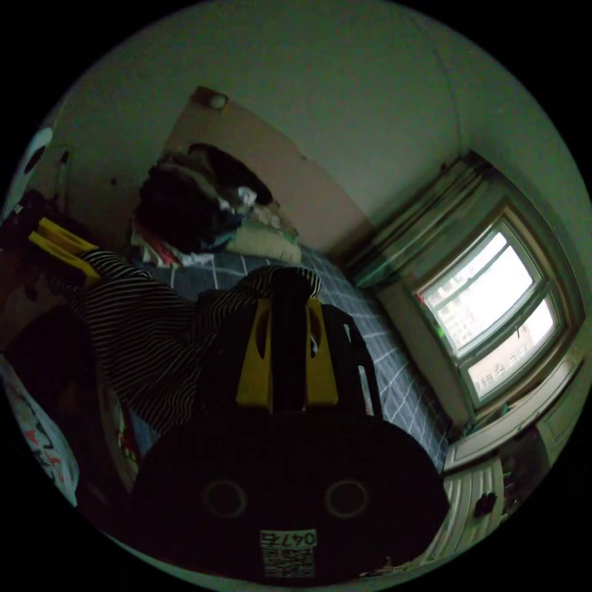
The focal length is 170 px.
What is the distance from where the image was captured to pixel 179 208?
0.504 metres

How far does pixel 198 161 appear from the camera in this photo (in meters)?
0.462

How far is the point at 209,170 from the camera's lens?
0.485 meters

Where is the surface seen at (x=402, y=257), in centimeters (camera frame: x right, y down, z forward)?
(164.0, -67.3, 234.8)

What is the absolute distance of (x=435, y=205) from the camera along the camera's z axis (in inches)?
74.41

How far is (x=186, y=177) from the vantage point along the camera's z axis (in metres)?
0.461

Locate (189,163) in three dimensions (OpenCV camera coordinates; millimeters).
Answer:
(-399, -511, 451)

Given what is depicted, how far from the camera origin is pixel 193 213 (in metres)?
0.523

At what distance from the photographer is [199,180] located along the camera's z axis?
0.483 metres

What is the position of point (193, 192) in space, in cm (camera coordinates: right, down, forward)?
(-37.1, -39.1, 49.1)

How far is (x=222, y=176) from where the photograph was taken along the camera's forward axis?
502 millimetres

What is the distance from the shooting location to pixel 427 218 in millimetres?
1996
